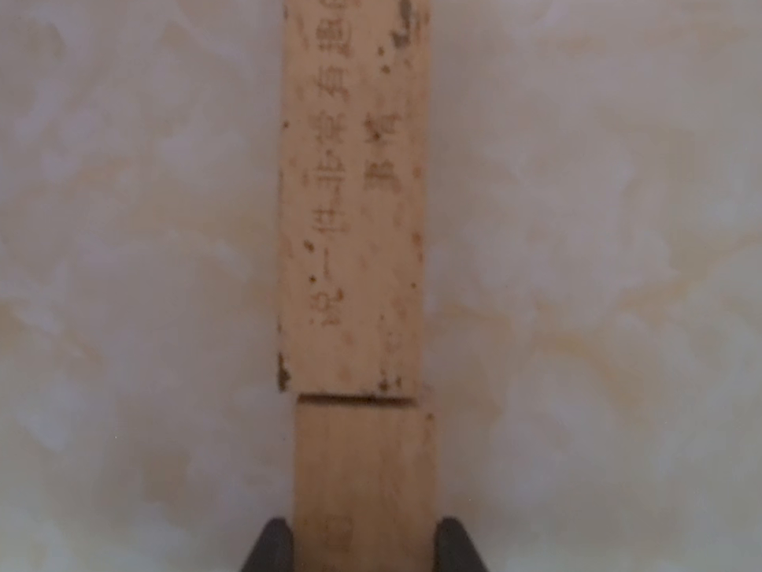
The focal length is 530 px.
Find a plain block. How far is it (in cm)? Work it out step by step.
Pixel: (364, 462)
Opposite edges: (293, 560), (432, 564)
Size in pixels = √((432 − 293)² + (564 − 560)²) = 139 px
Physical size ≈ 2.2 cm
Distance = focal length × physical size ÷ size in pixels = 530 × 2.2 ÷ 139 = 8.4 cm
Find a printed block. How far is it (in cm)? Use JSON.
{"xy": [356, 144], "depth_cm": 8.1}
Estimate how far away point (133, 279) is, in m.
0.10
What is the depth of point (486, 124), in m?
0.10
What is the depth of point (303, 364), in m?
0.08
